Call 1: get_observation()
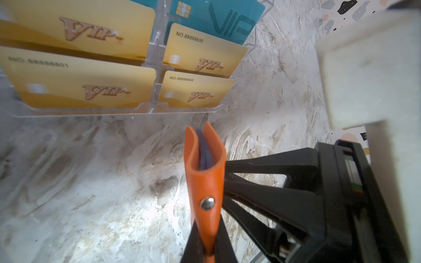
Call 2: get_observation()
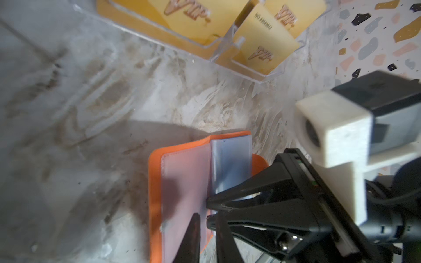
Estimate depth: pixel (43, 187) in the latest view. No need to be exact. Seen from the camera, pixel (43, 187) in the latest view lies at a depth of 80 mm.
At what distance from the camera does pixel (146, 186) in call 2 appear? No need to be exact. Looking through the camera, pixel (146, 186) in call 2 is about 115 mm away.
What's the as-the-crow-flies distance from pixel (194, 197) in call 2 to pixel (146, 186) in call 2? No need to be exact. The distance separating pixel (194, 197) in call 2 and pixel (146, 186) in call 2 is roughly 40 mm.
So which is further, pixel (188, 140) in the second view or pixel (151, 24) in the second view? Of pixel (188, 140) in the second view and pixel (151, 24) in the second view, the one with the larger depth is pixel (188, 140) in the second view.
